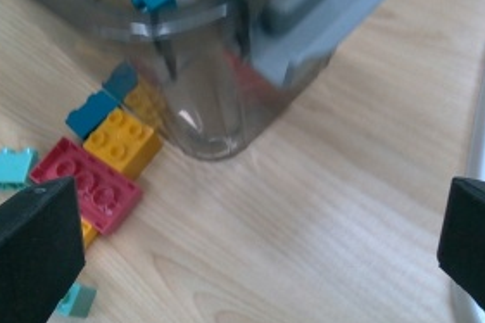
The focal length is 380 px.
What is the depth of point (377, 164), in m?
0.212
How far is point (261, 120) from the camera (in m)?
0.205
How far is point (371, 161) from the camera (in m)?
0.213
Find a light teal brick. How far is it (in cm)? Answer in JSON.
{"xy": [9, 166], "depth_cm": 22.3}
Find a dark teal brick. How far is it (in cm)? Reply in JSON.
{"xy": [92, 111], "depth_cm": 23.3}
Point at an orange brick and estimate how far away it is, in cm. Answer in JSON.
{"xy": [123, 142], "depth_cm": 21.6}
